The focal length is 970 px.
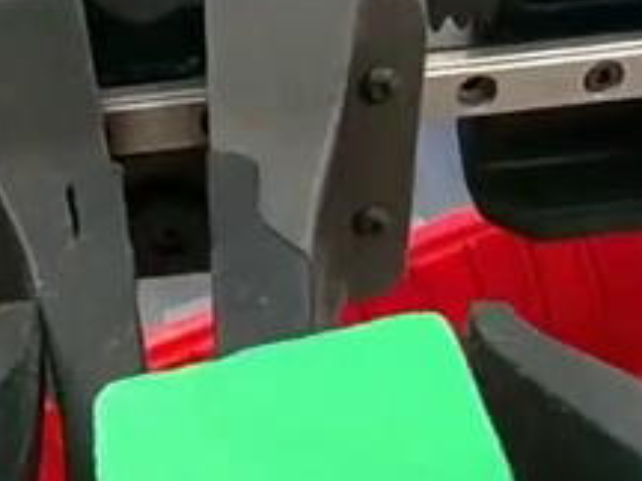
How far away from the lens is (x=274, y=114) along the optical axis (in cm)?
13.1

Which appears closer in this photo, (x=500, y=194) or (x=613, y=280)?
(x=500, y=194)

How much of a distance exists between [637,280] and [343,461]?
0.505 meters

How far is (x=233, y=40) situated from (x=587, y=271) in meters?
0.445

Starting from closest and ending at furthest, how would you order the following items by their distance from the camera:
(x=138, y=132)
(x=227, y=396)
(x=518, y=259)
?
(x=227, y=396)
(x=138, y=132)
(x=518, y=259)

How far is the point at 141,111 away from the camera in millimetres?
146

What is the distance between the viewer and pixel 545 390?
0.086m

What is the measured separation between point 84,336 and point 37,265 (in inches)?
0.50

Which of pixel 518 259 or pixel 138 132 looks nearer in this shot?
pixel 138 132

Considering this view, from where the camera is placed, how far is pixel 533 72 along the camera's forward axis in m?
0.161

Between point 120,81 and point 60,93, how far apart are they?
0.026 metres

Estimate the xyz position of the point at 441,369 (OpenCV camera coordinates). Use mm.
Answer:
(9, 10, 81)

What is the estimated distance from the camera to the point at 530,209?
176 mm

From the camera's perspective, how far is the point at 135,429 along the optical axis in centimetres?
7.9

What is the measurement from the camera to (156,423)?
3.11 inches

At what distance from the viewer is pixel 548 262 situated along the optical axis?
54.2 cm

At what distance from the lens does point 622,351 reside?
57.3cm

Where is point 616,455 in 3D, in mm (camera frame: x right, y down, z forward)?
(22, 16, 77)

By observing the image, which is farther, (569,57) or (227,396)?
(569,57)

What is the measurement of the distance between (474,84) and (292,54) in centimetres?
4.3

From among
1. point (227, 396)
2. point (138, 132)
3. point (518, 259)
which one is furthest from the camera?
point (518, 259)

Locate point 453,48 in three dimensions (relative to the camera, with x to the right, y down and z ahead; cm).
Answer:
(2.1, -3.1, 16.1)

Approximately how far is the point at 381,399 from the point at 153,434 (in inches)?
0.73
